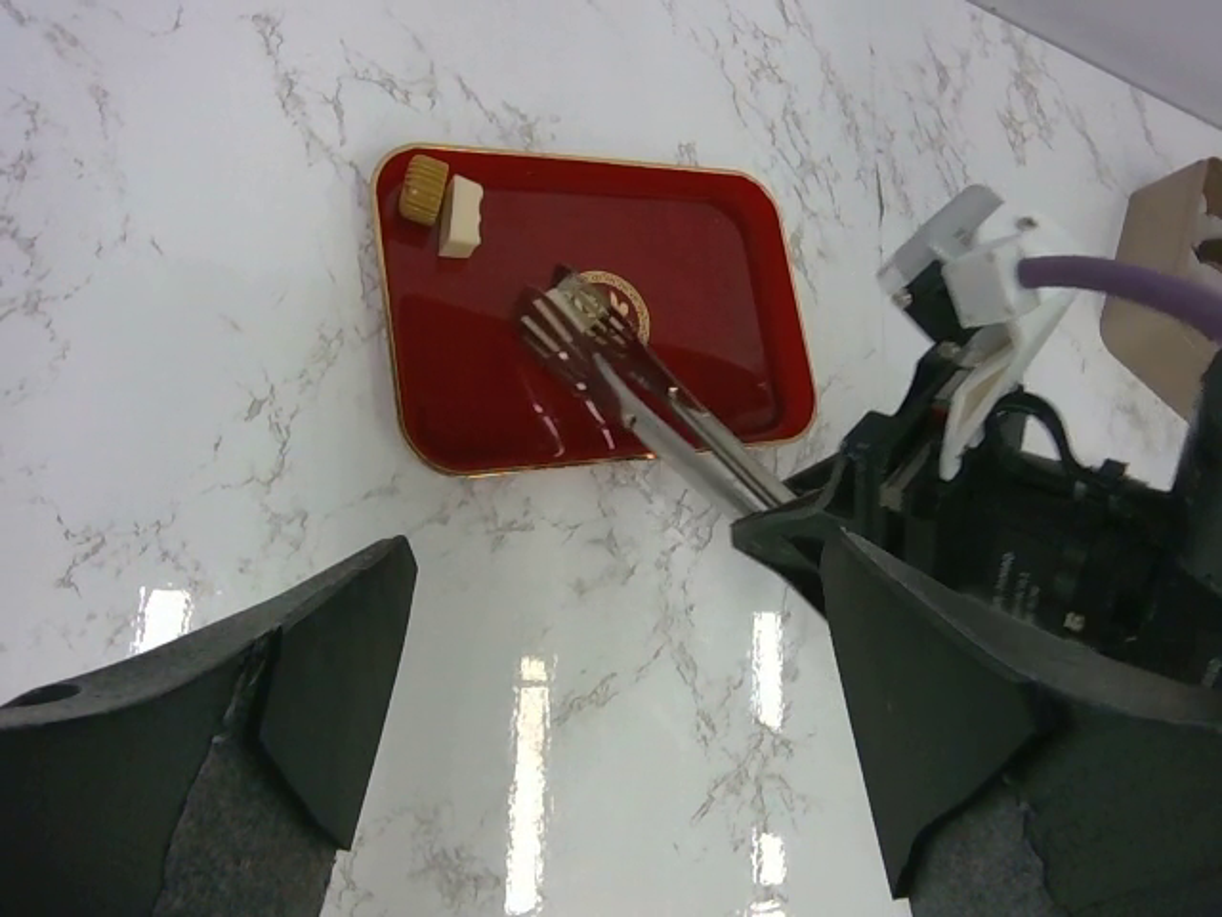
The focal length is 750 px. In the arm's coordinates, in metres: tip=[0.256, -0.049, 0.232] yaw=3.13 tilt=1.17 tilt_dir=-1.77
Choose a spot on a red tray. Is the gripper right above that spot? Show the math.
Red tray: pixel (684, 243)
Going straight down, the gripper lands at: (429, 610)
Gap right in the picture: about 0.136 m
Gap up in the picture: about 0.216 m
Picture right, in the arm's axes = (cos(yaw), sin(yaw)) = (cos(3.13), sin(3.13)) = (-1.000, 0.012)
Picture up, in the arm's axes = (-sin(yaw), cos(yaw)) = (-0.012, -1.000)
Move = gap right * picture right + gap up * picture up = 0.136 * (-1.000, 0.012) + 0.216 * (-0.012, -1.000) = (-0.139, -0.214) m
Goal = tip + move = (0.256, -0.049) + (-0.139, -0.214) = (0.117, -0.263) m
Length of the move = sqrt((-0.139)^2 + (-0.214)^2) = 0.255 m
Lined up (within 0.02 m)? 0.255 >= 0.02, so no
